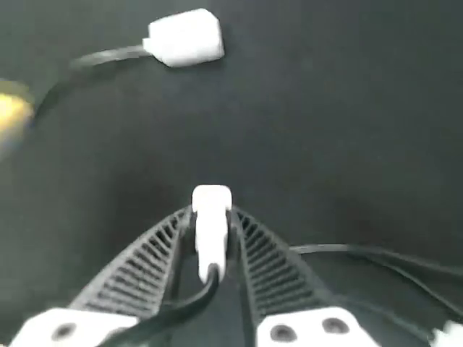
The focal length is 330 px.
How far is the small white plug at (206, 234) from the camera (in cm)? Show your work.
Real span ≈ 1.2 cm
Opposite edges: (194, 234), (228, 234)
Span in pixels = 228 - 194 = 34 px
Depth = focal length * real span / span in pixels = 330 * 1.2 / 34 = 11.6 cm
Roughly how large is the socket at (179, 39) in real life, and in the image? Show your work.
Real span ≈ 6.7 cm
Opposite edges: (144, 48), (220, 31)
Span in pixels = sqrt((220 - 144)^2 + (48 - 31)^2) = 78 px
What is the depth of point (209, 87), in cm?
26.3
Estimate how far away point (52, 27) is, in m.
0.297
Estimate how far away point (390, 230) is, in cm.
22.5
